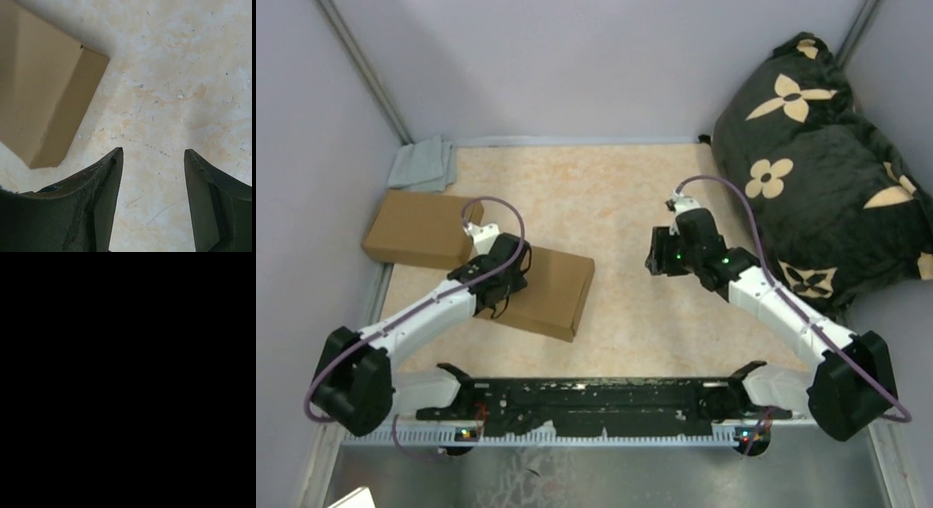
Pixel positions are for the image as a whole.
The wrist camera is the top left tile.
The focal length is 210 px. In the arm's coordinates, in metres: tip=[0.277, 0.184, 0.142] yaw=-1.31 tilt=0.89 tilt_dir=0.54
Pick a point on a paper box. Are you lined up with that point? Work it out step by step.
Paper box: at (31, 89)
Spot straight below the gripper: (183, 140)
Gap right in the picture ≈ -0.198 m
Gap up in the picture ≈ 0.066 m
Picture right, in the arm's axes = (cos(yaw), sin(yaw)) = (cos(-1.31), sin(-1.31)) = (0.258, -0.966)
Picture up, in the arm's axes = (-sin(yaw), cos(yaw)) = (0.966, 0.258)
Move = gap right × picture right + gap up × picture up = -0.198 × (0.258, -0.966) + 0.066 × (0.966, 0.258) = (0.013, 0.208) m
Goal = tip + move = (0.277, 0.184) + (0.013, 0.208) = (0.290, 0.392) m
Distance to move = √(0.013² + 0.208²) = 0.208 m
Lined up (within 0.02 m)? 0.208 ≥ 0.02, so no
